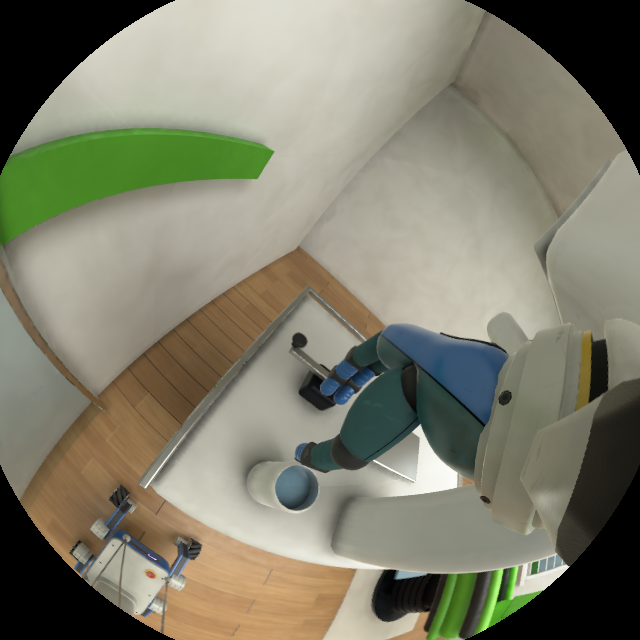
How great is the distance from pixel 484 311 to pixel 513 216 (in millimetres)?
1316

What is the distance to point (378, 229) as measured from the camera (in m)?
2.26

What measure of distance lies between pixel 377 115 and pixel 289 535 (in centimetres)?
193.4

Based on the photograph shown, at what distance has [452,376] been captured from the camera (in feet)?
0.19

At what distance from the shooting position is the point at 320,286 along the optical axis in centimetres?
243.6

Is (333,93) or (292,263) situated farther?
(292,263)

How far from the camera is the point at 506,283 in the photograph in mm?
1942

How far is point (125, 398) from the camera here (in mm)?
714

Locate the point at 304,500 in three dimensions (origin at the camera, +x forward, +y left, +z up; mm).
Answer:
(214, 21, -245)

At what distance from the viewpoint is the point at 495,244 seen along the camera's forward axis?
1.79m

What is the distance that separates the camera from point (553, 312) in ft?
5.70

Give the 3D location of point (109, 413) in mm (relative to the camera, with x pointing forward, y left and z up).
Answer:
(608, 1060, -471)

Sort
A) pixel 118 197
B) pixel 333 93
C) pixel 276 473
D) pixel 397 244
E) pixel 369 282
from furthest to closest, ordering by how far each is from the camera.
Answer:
pixel 369 282, pixel 397 244, pixel 333 93, pixel 118 197, pixel 276 473

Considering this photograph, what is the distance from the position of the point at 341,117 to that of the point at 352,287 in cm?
215.8

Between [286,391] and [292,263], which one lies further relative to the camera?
[292,263]

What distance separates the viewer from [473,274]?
2089 millimetres

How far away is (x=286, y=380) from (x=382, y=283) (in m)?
2.44

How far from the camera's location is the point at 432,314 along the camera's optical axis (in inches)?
100.95

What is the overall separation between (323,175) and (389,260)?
1.43 meters

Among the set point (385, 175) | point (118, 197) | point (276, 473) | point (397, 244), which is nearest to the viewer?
point (276, 473)

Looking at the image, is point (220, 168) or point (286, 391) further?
point (220, 168)

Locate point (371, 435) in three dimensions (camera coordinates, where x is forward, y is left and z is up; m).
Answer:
(0.077, -0.021, -0.048)

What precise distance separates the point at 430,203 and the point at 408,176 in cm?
38.7
